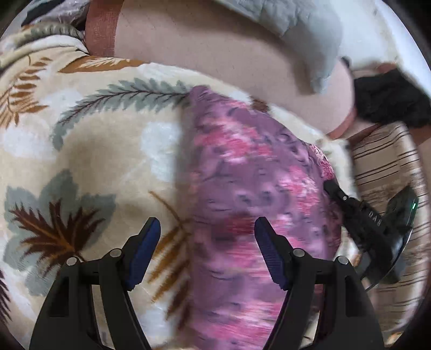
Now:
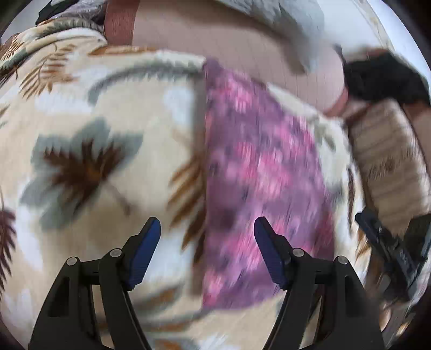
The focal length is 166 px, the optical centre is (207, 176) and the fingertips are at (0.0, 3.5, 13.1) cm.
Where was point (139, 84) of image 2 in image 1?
[113, 115]
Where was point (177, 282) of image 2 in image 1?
[164, 342]
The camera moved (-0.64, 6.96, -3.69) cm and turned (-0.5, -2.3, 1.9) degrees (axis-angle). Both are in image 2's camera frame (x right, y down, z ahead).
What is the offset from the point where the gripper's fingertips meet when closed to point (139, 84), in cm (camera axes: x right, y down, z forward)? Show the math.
Same point in image 1: (113, 115)
Lens distortion: too large to triangulate
Estimated depth: about 20.8 cm
Right of the camera: about -10.3 cm
Down from the camera: about -14.0 cm
From the fingertips = (right, down, depth) - fingertips = (-10.3, -14.0, 20.8) - (0.0, 3.5, 13.1) = (-10.3, -17.5, 7.7) cm
Would closing now pinch that exact spot? no
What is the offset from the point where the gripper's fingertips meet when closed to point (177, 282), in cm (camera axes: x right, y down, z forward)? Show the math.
Same point in image 1: (164, 342)
Lens distortion: too large to triangulate
Estimated depth: about 14.4 cm
Right of the camera: about -3.1 cm
Down from the camera: about 10.9 cm
From the fingertips = (right, down, depth) - fingertips = (-3.1, 10.9, 14.4) - (0.0, 3.5, 13.1) = (-3.1, 7.4, 1.3) cm
Would closing now pinch that exact spot? no
